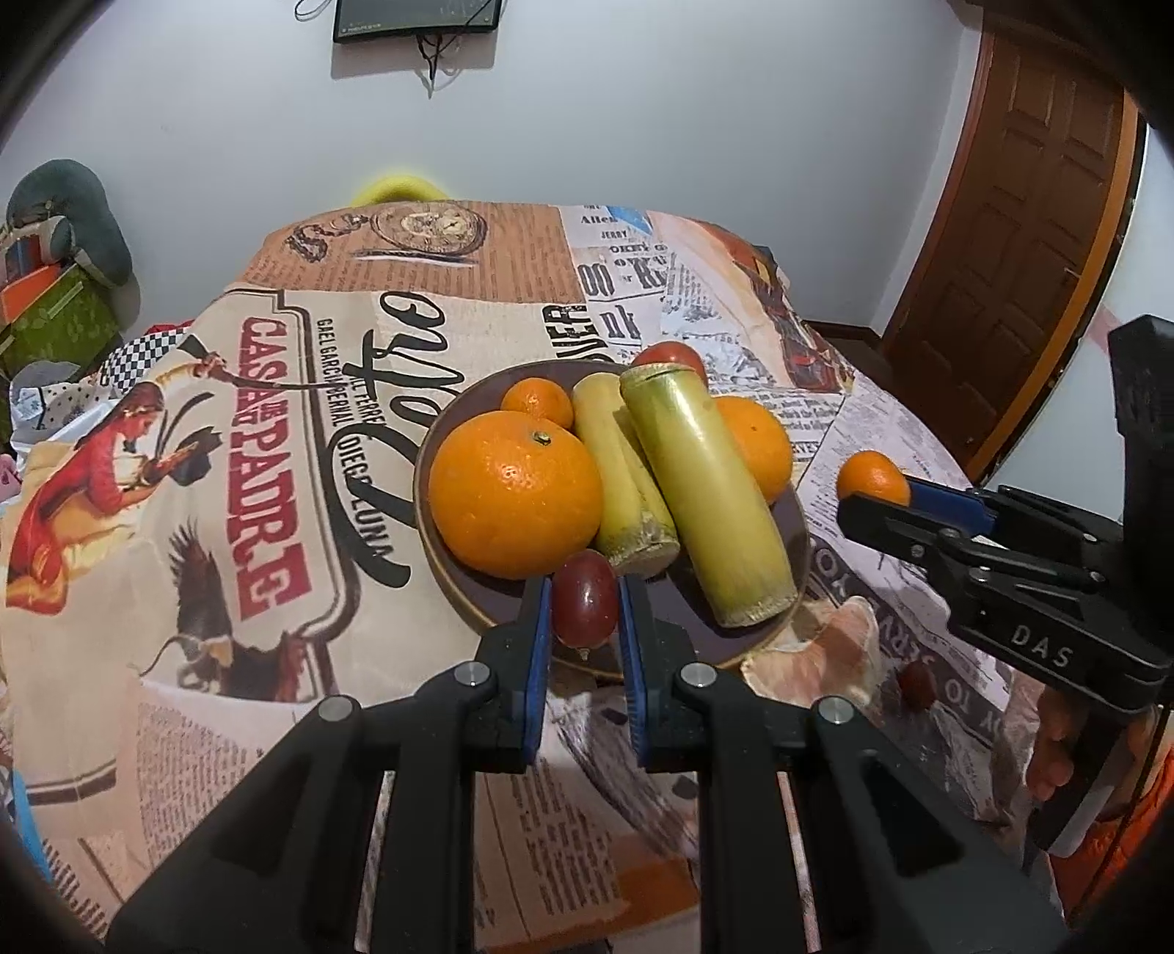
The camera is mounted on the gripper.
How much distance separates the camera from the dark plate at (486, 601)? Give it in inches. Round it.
6 in.
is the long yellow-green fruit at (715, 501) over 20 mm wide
Yes.
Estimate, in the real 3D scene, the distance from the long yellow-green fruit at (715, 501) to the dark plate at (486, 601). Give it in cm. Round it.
9 cm.
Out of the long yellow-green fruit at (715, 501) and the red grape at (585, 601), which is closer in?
The red grape.
